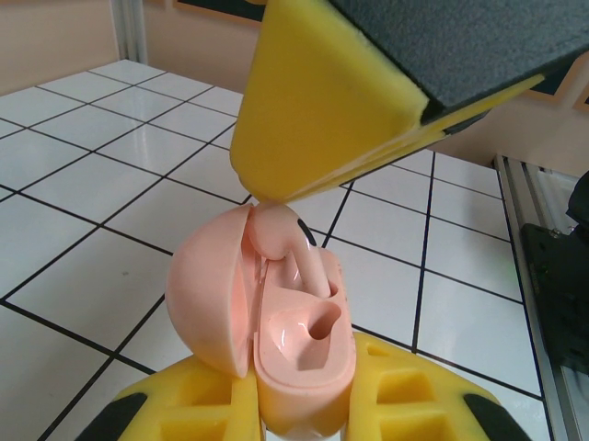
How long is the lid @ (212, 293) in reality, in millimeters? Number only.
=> 32
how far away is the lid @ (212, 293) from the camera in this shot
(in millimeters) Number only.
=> 68
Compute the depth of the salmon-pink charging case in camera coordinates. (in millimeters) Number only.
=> 70
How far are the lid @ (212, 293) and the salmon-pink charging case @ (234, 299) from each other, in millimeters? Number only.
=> 5
